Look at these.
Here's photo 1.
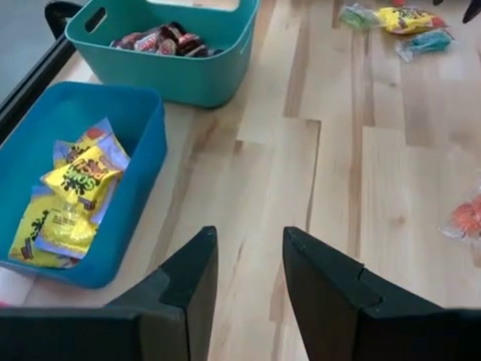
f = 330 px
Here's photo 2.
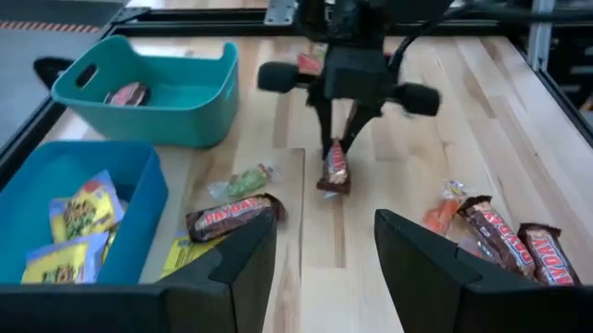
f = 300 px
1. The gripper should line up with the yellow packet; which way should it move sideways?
left
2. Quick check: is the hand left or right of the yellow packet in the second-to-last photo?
left
